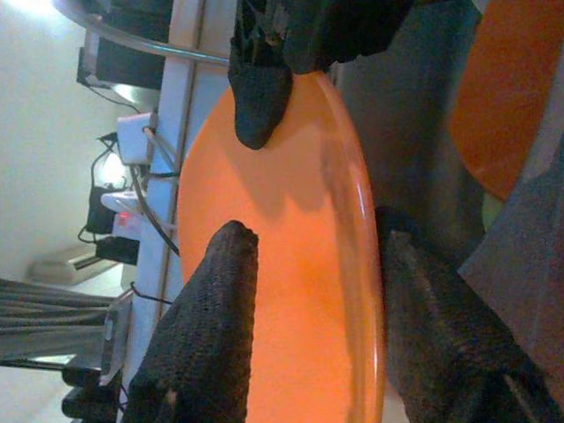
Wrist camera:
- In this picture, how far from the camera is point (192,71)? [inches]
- 20.7 in.
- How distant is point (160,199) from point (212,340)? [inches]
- 19.4 in.
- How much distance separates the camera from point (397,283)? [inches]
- 3.2 in.
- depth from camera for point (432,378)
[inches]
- 2.6 in.
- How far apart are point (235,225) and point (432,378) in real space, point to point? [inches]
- 2.3 in.
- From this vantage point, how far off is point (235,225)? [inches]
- 3.8 in.
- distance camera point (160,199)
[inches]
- 20.6 in.
